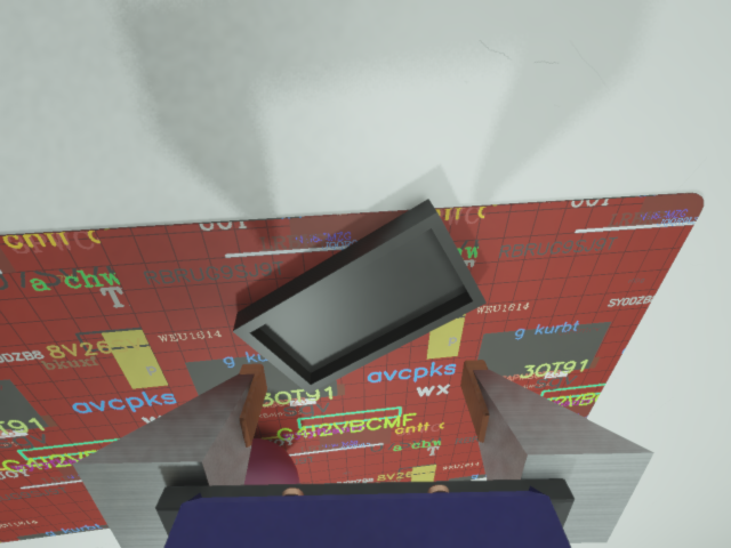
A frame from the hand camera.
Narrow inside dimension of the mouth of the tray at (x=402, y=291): 46 mm
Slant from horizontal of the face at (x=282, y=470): 89°
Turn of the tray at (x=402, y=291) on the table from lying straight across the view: 31°
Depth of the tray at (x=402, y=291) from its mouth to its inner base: 8 mm
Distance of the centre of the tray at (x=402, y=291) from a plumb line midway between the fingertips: 4 mm
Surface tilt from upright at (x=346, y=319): 90°
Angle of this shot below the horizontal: 54°
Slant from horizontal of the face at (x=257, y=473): 82°
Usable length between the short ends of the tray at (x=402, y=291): 92 mm
